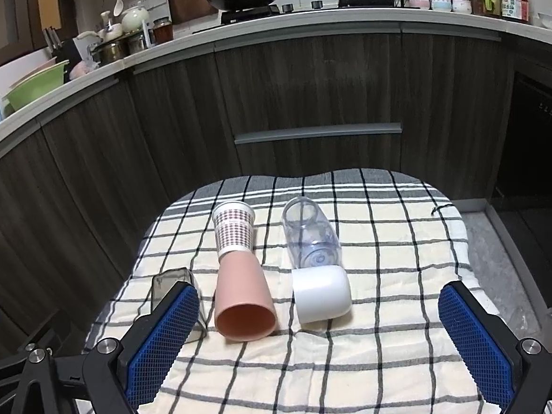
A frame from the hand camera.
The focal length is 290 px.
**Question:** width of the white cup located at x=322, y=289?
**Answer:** Somewhere near 6 centimeters.

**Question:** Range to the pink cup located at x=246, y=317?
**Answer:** That's 34 centimeters.

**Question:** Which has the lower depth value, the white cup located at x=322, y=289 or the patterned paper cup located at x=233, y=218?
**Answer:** The closer one is the white cup.

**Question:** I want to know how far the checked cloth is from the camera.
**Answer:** Roughly 25 centimeters from the viewpoint.

